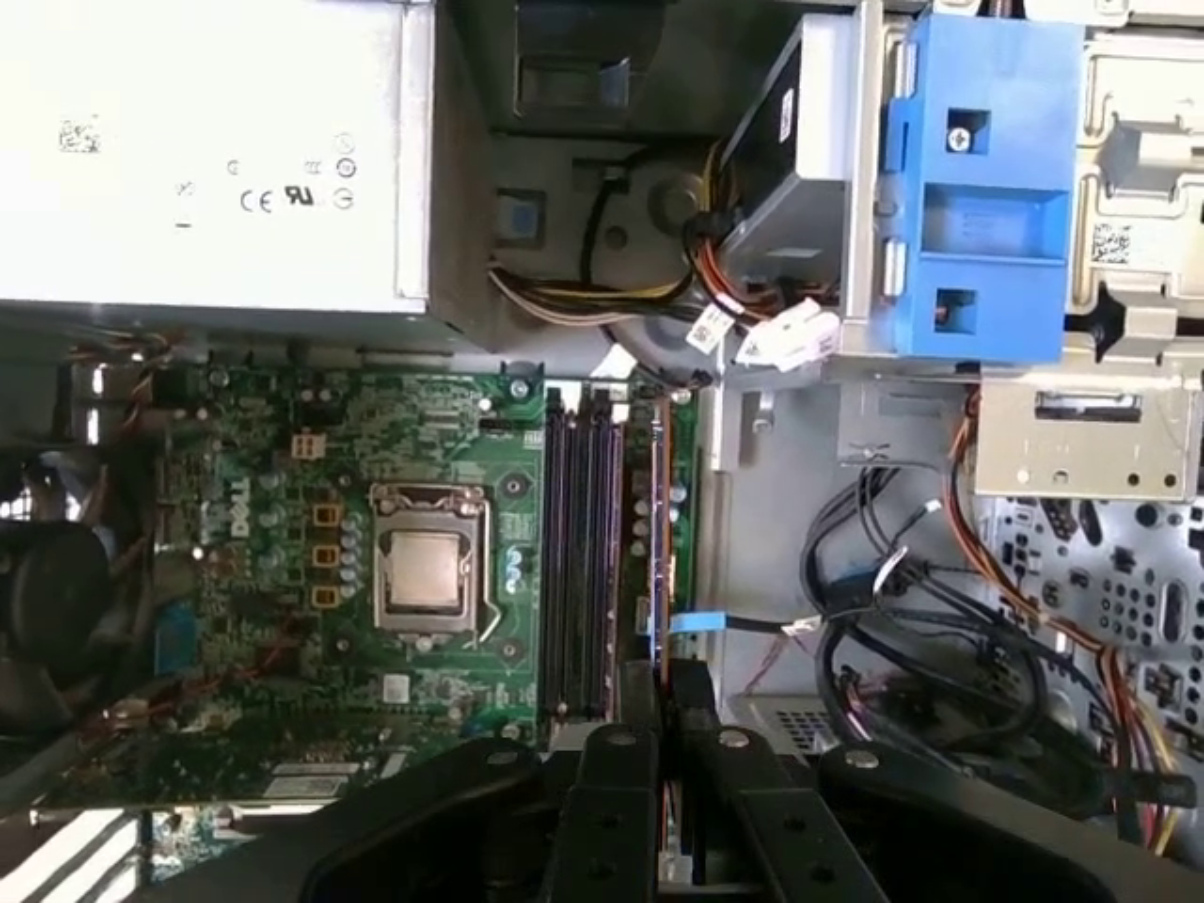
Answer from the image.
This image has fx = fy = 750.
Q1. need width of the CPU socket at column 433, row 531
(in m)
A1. 0.050 metres.

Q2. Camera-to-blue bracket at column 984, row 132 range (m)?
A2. 0.180 metres.

